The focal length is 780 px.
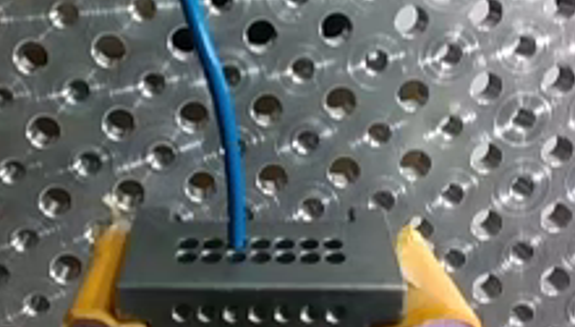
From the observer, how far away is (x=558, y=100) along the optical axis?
0.723 ft

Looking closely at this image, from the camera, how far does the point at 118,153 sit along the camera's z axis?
0.692 ft

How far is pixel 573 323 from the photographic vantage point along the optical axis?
0.795ft

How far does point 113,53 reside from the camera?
0.677 ft

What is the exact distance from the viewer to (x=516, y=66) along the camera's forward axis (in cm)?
21.6

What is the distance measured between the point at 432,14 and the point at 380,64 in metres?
0.02

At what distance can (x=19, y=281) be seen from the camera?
0.716ft

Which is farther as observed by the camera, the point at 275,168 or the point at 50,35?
the point at 275,168

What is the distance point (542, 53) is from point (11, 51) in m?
0.14

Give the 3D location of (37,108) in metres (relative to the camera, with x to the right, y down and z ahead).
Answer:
(-0.066, -0.014, 0.204)

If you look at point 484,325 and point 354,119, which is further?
point 484,325

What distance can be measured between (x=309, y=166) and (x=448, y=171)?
0.129 ft

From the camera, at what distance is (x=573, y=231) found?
9.19 inches

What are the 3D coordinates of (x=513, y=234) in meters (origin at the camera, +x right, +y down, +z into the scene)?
(0.065, 0.020, 0.231)

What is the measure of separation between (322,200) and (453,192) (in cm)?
3.8

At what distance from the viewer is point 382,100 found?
21.5 centimetres

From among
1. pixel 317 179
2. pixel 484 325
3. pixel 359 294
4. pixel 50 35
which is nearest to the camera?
pixel 359 294
